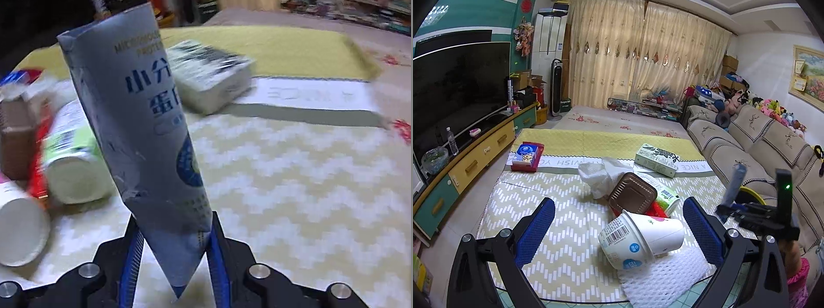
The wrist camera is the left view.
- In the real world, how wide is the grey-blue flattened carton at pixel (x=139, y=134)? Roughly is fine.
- 3 centimetres.
